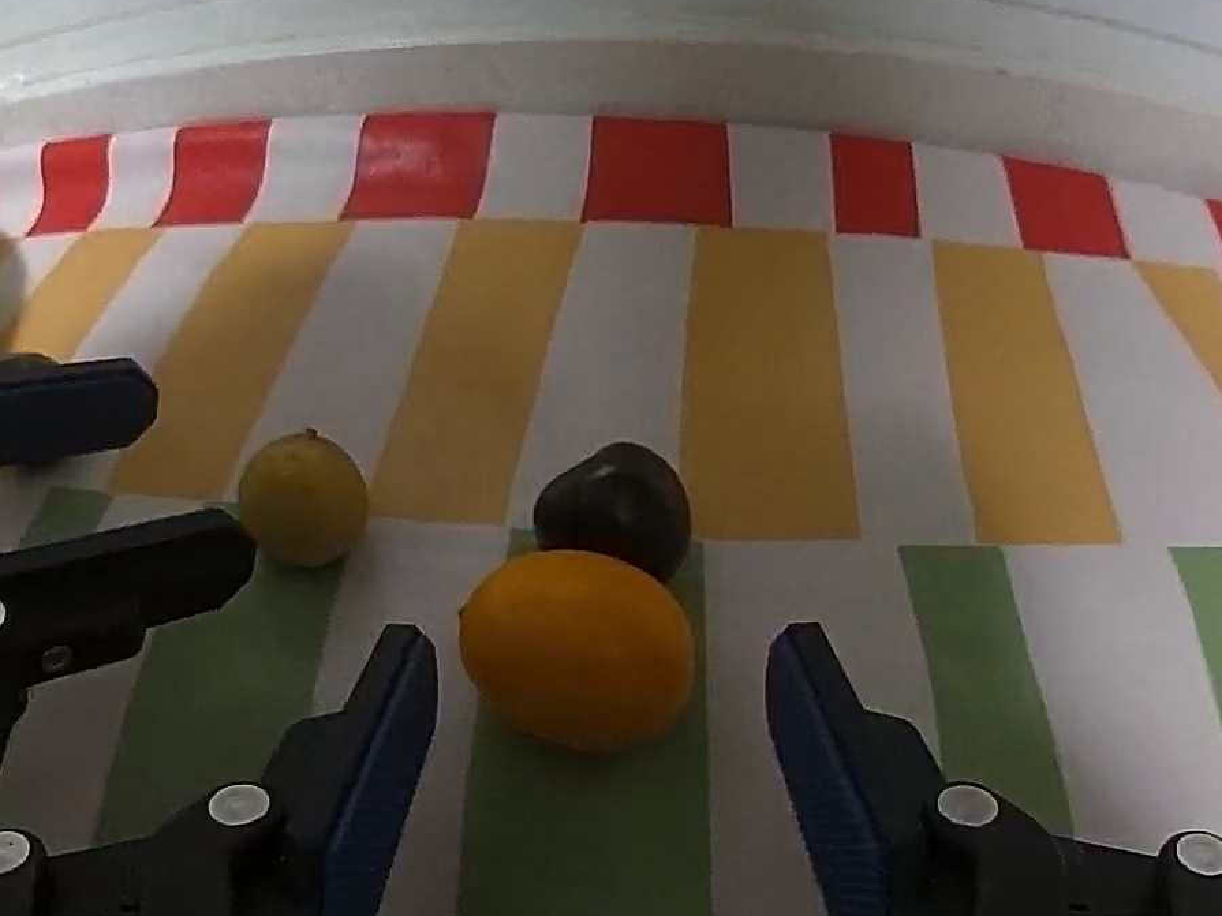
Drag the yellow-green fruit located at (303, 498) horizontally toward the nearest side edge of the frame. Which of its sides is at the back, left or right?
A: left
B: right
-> B
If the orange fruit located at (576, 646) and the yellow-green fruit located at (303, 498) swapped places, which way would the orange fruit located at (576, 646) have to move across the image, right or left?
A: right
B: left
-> B
